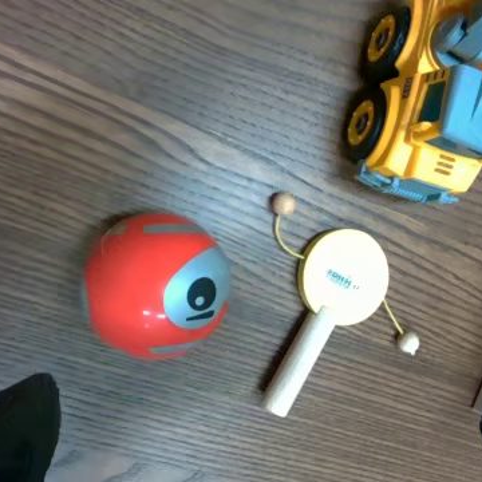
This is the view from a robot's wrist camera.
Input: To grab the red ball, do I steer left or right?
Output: left
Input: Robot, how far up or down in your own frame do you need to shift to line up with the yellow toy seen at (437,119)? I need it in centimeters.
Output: up by 3.9
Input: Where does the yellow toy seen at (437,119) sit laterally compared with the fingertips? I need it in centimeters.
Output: right by 6.6
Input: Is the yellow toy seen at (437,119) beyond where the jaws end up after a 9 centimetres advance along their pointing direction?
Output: yes
